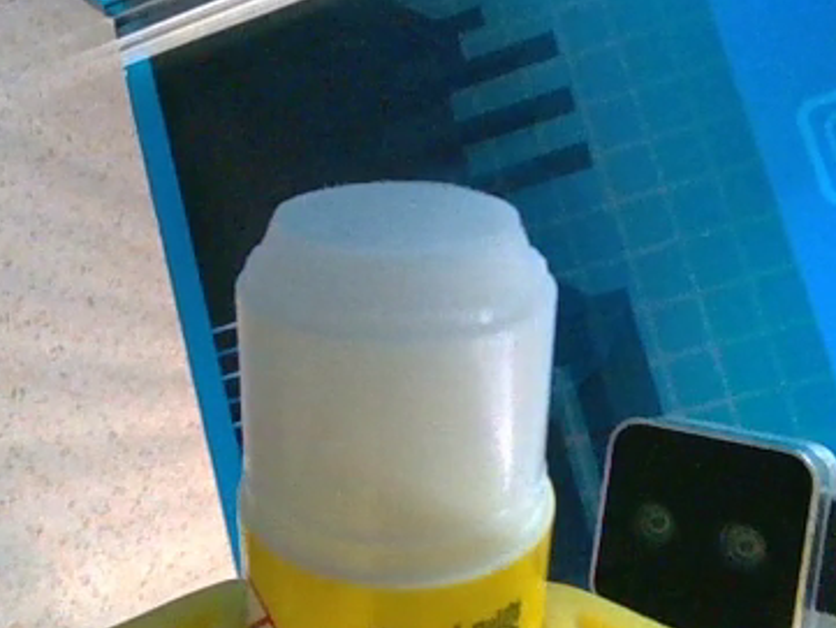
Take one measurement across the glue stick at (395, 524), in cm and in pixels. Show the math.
Physical size ≈ 2.3 cm
Opposite edges: (242, 524), (552, 524)
Size in the image = 552 − 242 = 310 px
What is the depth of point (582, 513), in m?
0.617
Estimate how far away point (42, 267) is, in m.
0.474
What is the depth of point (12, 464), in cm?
40.4
